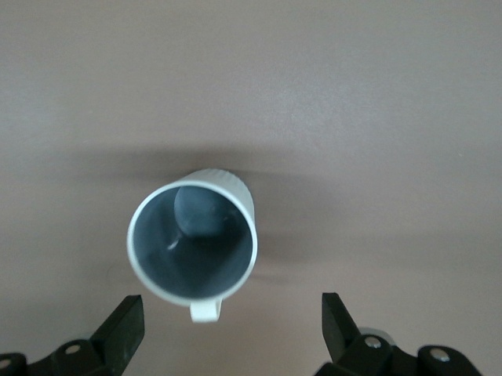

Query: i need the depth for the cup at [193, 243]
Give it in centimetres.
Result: 28.8 centimetres
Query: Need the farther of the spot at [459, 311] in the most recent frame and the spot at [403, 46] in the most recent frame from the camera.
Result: The spot at [459, 311] in the most recent frame
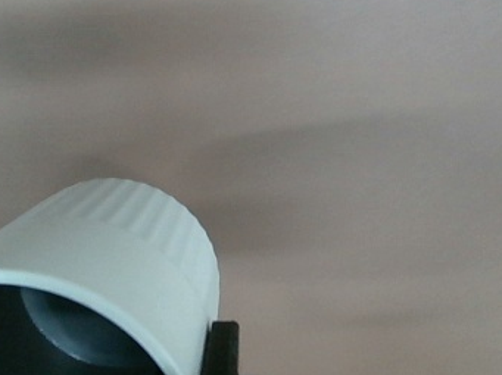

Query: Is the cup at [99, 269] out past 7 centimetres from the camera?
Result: Yep
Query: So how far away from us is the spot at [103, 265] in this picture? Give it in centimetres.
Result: 13.5 centimetres
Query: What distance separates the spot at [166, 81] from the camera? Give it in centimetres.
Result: 25.8 centimetres
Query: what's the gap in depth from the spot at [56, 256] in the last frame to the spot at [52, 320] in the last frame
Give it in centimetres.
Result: 7.8 centimetres
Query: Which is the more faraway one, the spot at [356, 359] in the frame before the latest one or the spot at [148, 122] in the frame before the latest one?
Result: The spot at [148, 122] in the frame before the latest one
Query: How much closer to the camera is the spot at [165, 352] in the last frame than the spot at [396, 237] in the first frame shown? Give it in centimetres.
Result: 16.7 centimetres
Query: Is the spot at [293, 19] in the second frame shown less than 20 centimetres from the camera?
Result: Nope
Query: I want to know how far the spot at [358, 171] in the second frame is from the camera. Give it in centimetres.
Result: 27.3 centimetres
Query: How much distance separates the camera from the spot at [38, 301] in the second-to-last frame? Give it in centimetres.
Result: 31.4 centimetres
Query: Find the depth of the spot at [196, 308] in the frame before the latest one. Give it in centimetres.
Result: 21.4 centimetres
